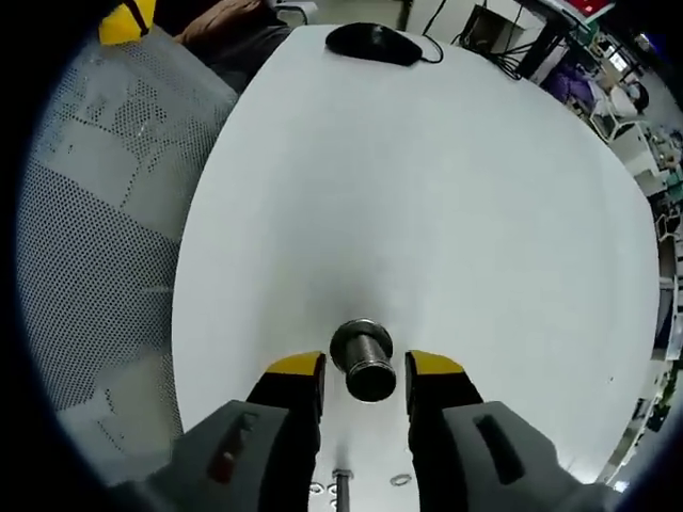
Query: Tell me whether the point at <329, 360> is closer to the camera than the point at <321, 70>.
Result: Yep.
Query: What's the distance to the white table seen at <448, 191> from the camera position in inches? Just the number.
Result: 6.3
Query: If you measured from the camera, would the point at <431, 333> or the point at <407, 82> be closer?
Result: point at <431, 333>
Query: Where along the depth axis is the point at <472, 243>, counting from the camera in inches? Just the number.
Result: 6.1
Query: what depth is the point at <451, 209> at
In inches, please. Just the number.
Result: 6.2
